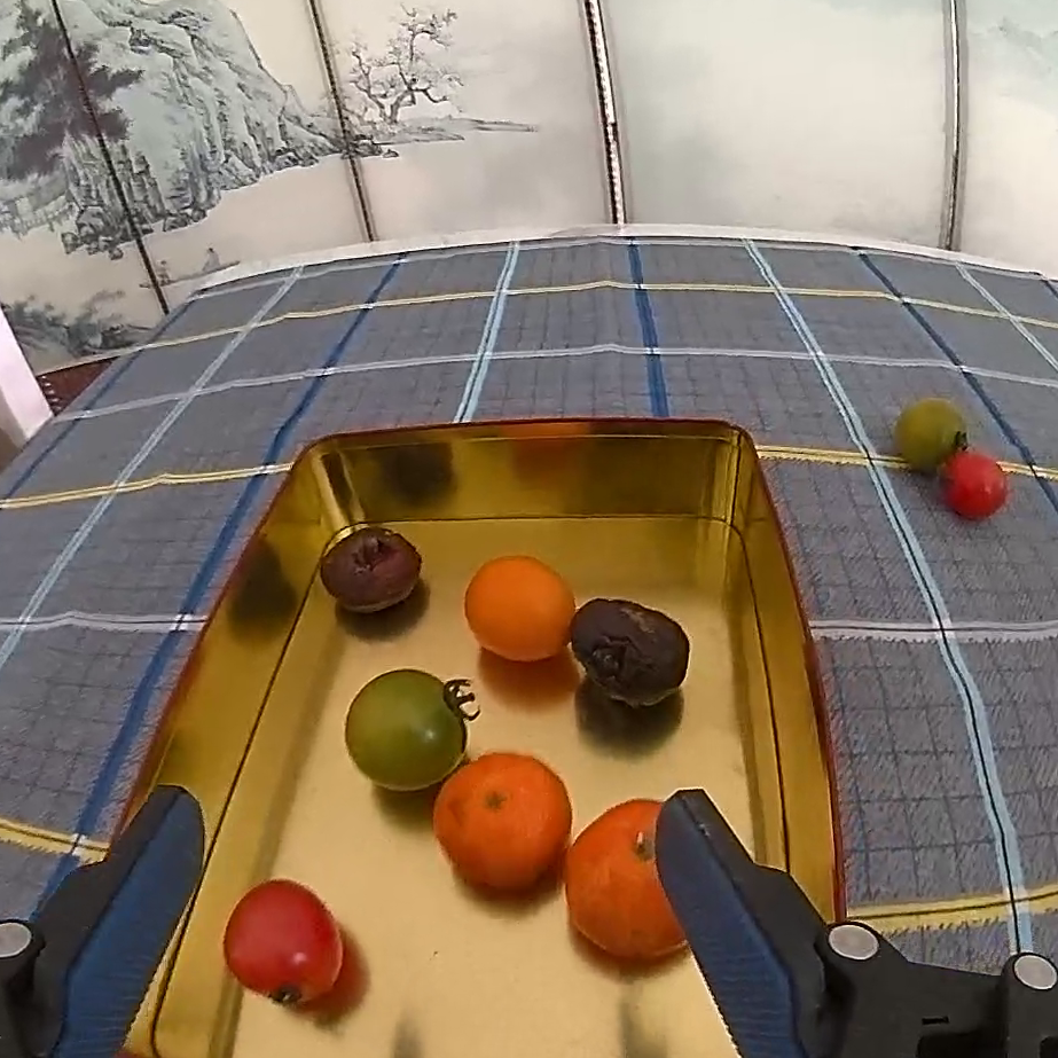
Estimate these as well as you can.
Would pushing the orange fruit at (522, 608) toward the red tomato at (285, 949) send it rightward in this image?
no

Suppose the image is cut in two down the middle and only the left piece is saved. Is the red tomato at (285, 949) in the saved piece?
yes

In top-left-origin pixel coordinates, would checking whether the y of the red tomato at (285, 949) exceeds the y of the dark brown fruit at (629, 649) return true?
yes

